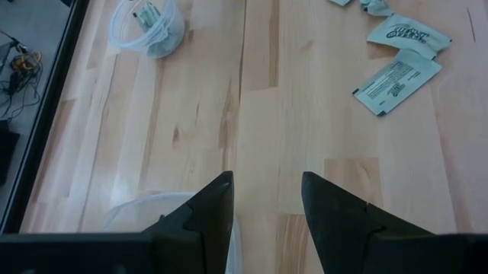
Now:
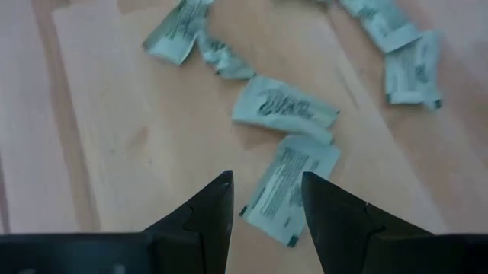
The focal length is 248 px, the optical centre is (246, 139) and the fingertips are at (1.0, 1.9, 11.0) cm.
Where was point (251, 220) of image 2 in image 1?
[359, 97]
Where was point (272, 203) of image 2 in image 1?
[376, 90]
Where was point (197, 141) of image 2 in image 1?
[340, 51]
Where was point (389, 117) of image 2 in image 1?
out of view
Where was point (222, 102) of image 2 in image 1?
[364, 29]
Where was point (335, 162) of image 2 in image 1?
[434, 74]
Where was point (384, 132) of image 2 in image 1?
out of view
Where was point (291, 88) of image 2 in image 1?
[419, 23]
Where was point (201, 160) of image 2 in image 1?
[339, 61]
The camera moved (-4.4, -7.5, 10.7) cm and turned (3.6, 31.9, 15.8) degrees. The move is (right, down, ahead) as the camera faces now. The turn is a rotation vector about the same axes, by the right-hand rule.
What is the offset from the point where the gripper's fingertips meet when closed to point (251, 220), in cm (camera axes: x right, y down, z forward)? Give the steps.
In image 1: (359, 97)
Lens distortion: small
With the camera's turn undone = (359, 97) rotated by (-3.6, -31.9, -15.8) degrees = (203, 107)
Shift in y = 107 - 220 = -113 px
Pixels from centre = 107 - 139 = -32 px
Depth = (focal length × move down - pixels from centre × move ahead) / shift = (248 × (-7.5) - (-32) × 10.7) / (-113) = (-1860 - (-342.4)) / (-113) = -1517.6 / (-113) = 13.4 cm
Right of the camera = (x - centre x) × depth / focal length = (251 - 246) × 13.4 / 248 = 0.3 cm
Down from the camera = (y - centre y) × depth / focal length = (220 - 139) × 13.4 / 248 = 4.4 cm
From the fingertips = (right, down, depth) - fingertips = (0.3, 4.4, 13.4) - (1.0, 1.9, 11.0) = (-0.7, 2.5, 2.4) cm
Between the fingers? no
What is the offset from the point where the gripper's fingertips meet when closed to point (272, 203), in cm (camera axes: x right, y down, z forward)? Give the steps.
In image 1: (376, 90)
Lens distortion: small
With the camera's turn undone = (376, 90) rotated by (-3.6, -31.9, -15.8) degrees = (215, 99)
Shift in y = 99 - 203 = -104 px
Pixels from centre = 99 - 139 = -40 px
Depth = (focal length × move down - pixels from centre × move ahead) / shift = (248 × (-7.5) - (-40) × 10.7) / (-104) = (-1860 - (-428)) / (-104) = -1432 / (-104) = 13.8 cm
Right of the camera = (x - centre x) × depth / focal length = (272 - 246) × 13.8 / 248 = 1.4 cm
Down from the camera = (y - centre y) × depth / focal length = (203 - 139) × 13.8 / 248 = 3.6 cm
From the fingertips = (right, down, depth) - fingertips = (1.4, 3.6, 13.8) - (1.0, 1.9, 11.0) = (0.4, 1.7, 2.8) cm
Between the fingers? no
